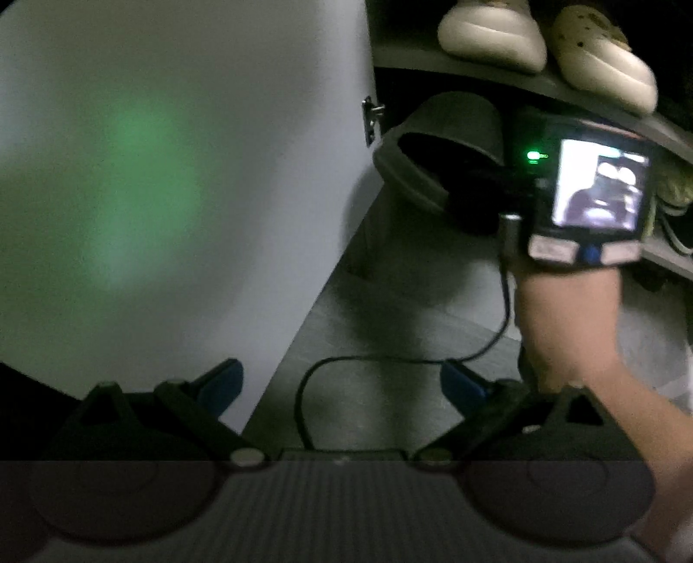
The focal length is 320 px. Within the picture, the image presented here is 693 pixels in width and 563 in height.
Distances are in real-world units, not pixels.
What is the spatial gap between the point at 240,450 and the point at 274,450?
1.339 ft

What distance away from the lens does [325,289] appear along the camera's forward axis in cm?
53.0

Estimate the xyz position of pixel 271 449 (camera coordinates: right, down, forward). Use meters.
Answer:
(-0.107, 0.229, 0.412)

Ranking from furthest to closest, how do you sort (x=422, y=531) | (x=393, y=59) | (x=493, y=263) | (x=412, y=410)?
(x=493, y=263) → (x=412, y=410) → (x=393, y=59) → (x=422, y=531)

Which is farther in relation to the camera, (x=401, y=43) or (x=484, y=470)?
(x=401, y=43)

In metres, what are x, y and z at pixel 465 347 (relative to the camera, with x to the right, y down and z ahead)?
(0.176, 0.087, 0.451)

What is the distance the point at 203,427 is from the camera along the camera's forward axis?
6.9cm

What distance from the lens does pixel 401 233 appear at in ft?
1.938

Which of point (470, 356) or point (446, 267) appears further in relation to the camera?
point (446, 267)

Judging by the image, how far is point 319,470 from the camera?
0.179 ft

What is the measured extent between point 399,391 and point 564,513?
16.31 inches

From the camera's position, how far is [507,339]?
1.488 feet

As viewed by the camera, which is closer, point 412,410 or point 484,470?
point 484,470

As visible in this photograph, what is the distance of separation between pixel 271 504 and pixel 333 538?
12 millimetres

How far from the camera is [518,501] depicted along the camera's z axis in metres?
0.041

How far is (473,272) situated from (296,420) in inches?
14.69

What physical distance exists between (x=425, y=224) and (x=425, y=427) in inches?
14.57

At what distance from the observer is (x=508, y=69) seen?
0.757 feet

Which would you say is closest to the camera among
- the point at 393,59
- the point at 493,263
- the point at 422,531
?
the point at 422,531

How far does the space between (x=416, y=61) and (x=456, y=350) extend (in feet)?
1.259

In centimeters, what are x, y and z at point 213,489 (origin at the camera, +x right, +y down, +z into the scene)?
(-2.4, 3.7, 4.7)

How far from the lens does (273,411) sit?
0.440 m

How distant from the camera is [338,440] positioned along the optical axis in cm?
40.4
